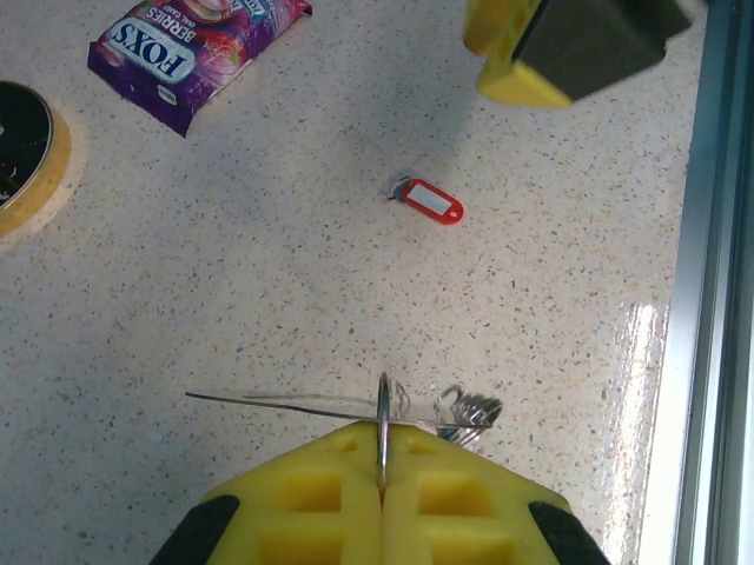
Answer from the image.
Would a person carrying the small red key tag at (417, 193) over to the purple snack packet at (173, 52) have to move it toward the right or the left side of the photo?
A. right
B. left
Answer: B.
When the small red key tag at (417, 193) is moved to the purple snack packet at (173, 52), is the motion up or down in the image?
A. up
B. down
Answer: A.
